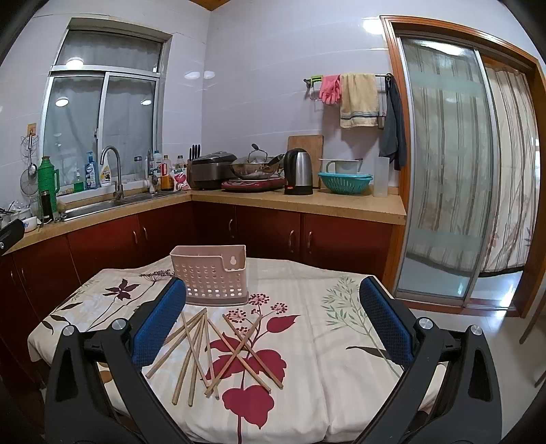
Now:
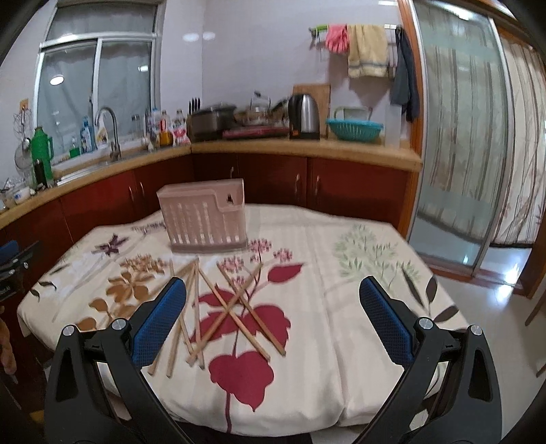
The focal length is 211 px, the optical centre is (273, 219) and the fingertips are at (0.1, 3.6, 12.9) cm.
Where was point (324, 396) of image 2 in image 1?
[313, 417]
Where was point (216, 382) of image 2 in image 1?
[229, 408]
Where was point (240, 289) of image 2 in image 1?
[244, 337]
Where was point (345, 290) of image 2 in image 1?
[331, 337]
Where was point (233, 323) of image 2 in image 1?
[240, 364]
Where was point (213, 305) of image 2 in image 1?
[223, 351]
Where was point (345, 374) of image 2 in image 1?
[329, 401]
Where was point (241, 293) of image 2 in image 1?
[245, 340]
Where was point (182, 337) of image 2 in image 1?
[199, 375]
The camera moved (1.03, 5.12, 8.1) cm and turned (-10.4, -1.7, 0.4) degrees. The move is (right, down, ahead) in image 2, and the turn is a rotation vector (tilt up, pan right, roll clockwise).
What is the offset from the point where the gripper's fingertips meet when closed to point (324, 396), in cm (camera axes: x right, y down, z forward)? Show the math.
Match in image 1: (313, 417)
Lens distortion: too large to triangulate
Estimated depth ≈ 17.6 cm
Right of the camera ≈ 6.0 cm
Down from the camera ≈ 20.5 cm
From the fingertips = (right, down, depth) − fingertips = (6.0, 20.5, 17.6) − (0.1, 3.6, 12.9) = (5.9, 16.9, 4.7) cm
Is that point where the fingertips would close? no
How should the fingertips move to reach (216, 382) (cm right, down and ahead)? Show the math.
Match in image 1: (229, 408)
Lens distortion: too large to triangulate
Estimated depth ≈ 19.6 cm
Right of the camera ≈ -7.1 cm
Down from the camera ≈ 20.0 cm
From the fingertips = (right, down, depth) − fingertips = (-7.1, 20.0, 19.6) − (0.1, 3.6, 12.9) = (-7.2, 16.4, 6.7) cm
Is that point where the fingertips would close? no
